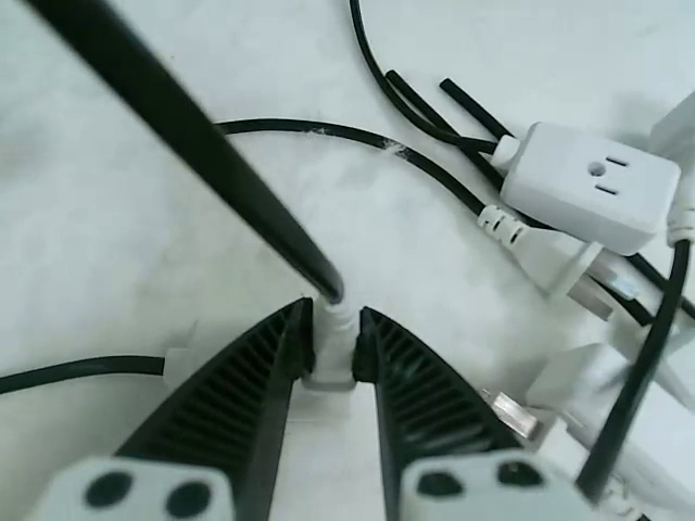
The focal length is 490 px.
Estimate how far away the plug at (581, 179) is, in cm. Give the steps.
True size ≈ 3.3 cm
Edge pixels: (565, 231), (596, 137)
Apparent size = √((596 − 565)² + (231 − 137)²) = 99 px
Depth = focal length × true size / apparent size = 490 × 3.3 / 99 = 16.3 cm
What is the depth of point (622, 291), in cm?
14.9
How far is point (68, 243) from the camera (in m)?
0.174
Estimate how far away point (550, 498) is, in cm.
7.1
